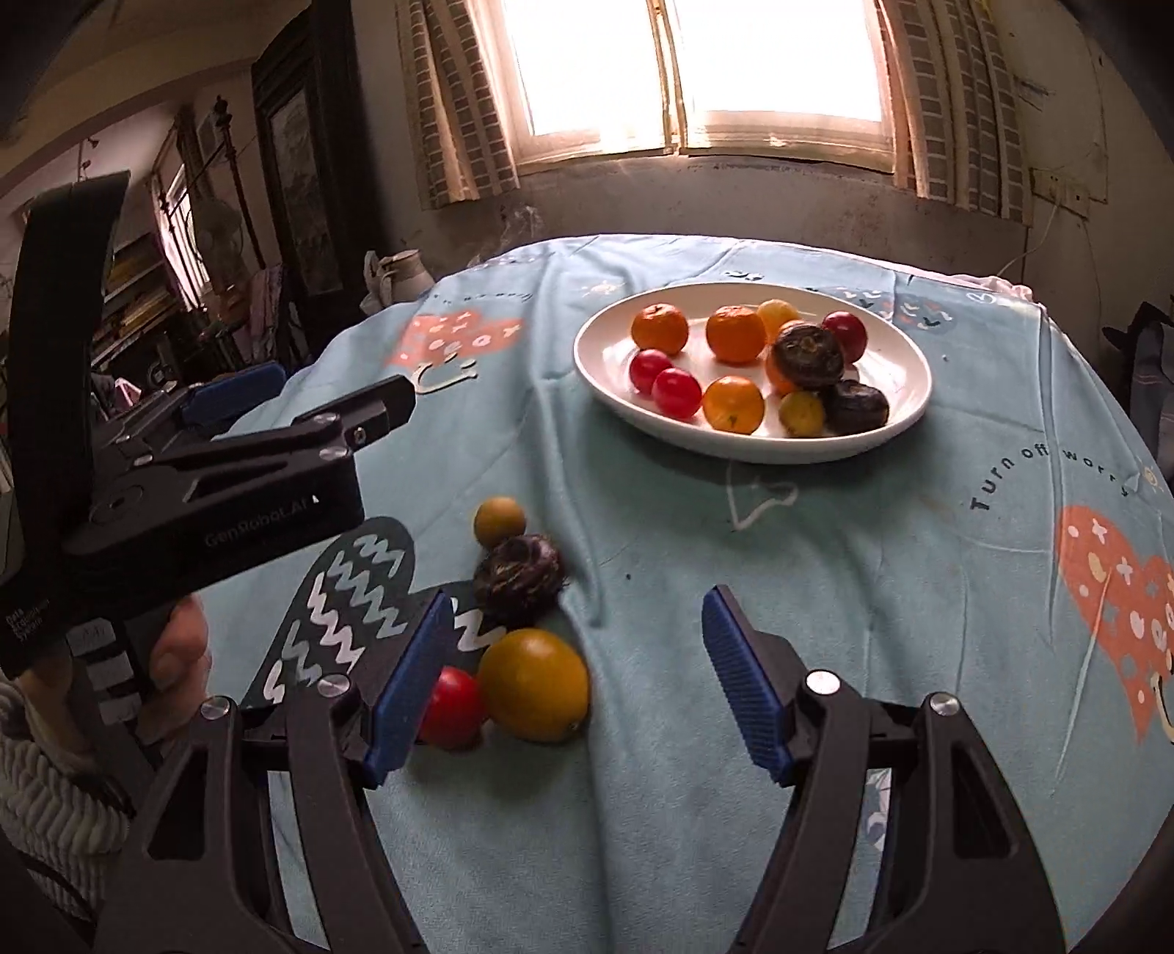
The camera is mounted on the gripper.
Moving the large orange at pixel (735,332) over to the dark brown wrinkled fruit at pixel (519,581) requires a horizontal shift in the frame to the left.
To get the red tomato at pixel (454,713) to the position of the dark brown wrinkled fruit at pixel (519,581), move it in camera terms 0.7 inches right, 1.4 inches up and 1.9 inches forward.
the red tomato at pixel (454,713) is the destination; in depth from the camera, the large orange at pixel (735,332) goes closer
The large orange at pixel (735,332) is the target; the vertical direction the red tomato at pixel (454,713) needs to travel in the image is up.
